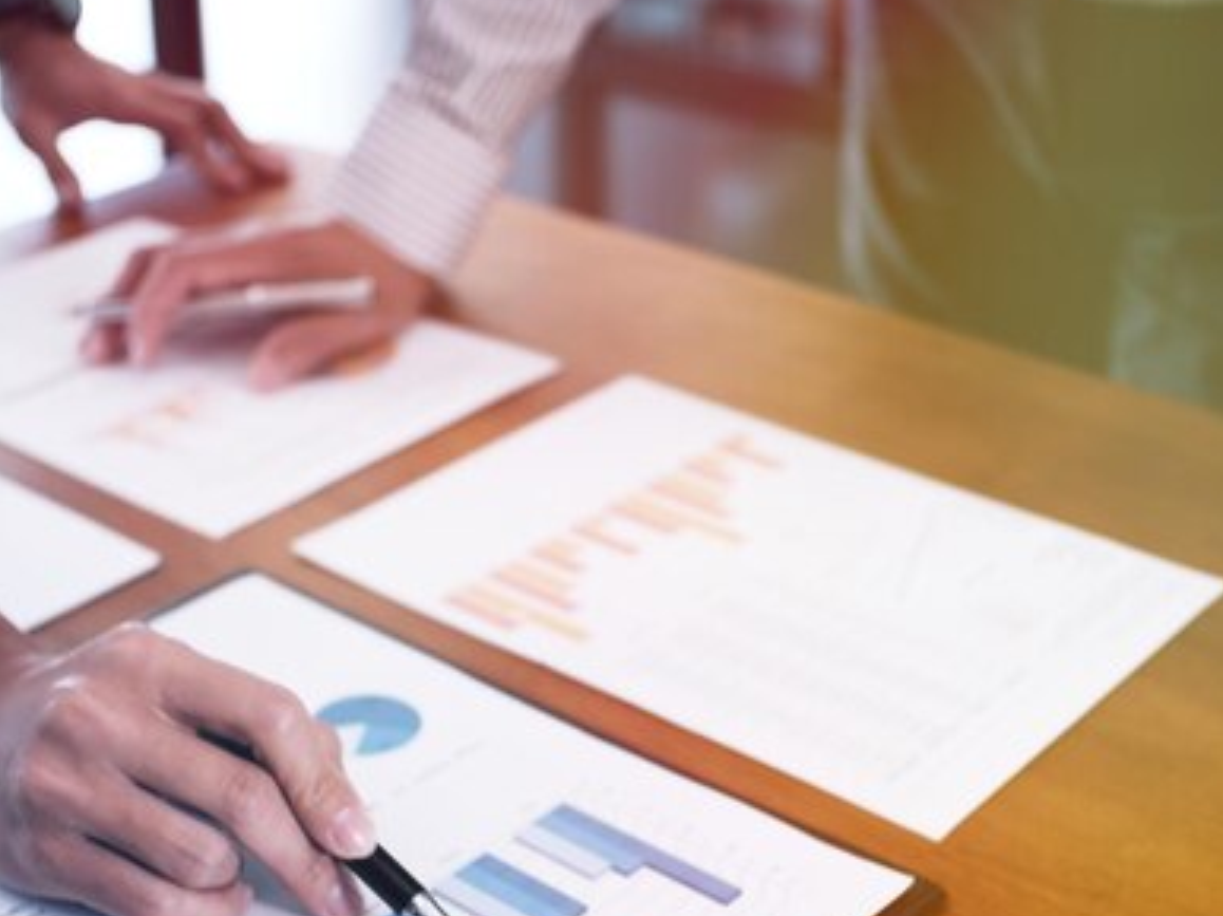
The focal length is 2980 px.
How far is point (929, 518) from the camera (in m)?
1.01
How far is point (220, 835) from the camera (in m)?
0.80
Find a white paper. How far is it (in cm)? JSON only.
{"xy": [777, 594], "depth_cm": 96.6}
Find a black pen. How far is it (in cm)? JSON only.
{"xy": [407, 898], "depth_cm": 79.9}
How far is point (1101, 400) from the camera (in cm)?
109.6
